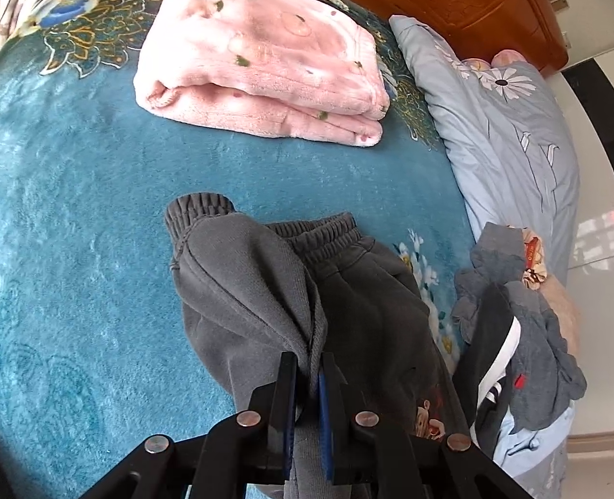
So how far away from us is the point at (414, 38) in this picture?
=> 61.4 centimeters.
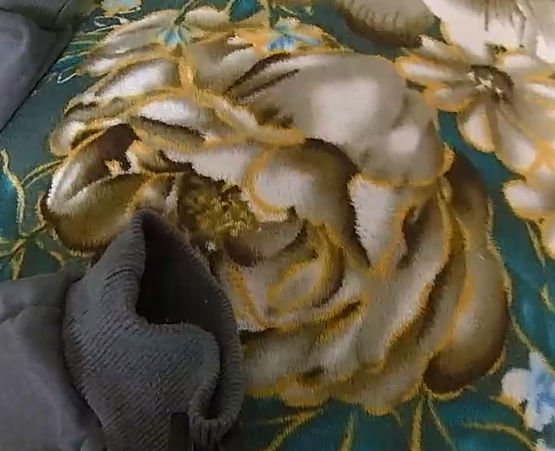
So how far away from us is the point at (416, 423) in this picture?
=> 14.4 centimeters.
